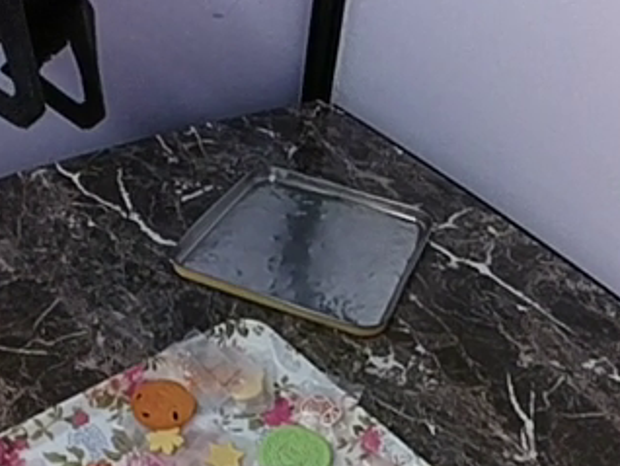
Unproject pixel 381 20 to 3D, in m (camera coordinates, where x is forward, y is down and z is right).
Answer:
(0.776, -0.257, 0.081)

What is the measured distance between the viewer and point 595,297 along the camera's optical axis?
56.3 cm

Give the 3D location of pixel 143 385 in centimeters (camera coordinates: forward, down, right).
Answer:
(42.0, 9.7, -11.0)

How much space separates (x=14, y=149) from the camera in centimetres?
67.7

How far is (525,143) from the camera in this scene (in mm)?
649

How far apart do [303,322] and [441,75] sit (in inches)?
14.19

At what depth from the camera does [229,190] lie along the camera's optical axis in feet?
2.116

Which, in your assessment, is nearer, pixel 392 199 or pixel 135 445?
pixel 135 445

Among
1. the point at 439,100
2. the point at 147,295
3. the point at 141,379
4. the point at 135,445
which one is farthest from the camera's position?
the point at 439,100

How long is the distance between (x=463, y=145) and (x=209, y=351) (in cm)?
40.3

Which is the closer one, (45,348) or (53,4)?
(53,4)

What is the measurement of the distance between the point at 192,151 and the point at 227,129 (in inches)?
2.61

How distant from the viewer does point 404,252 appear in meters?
0.585

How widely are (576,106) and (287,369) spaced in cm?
36.9

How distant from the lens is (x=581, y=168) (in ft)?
1.973

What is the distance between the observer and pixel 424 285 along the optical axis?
550mm

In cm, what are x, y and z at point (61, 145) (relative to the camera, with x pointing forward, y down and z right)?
(71.2, -10.2, -27.8)

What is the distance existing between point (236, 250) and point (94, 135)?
0.282 meters

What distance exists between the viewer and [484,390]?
1.499ft

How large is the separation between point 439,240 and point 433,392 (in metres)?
0.192

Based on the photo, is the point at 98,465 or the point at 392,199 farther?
the point at 392,199

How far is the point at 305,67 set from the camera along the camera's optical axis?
34.24 inches

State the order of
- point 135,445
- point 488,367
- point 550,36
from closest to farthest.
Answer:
point 135,445 → point 488,367 → point 550,36
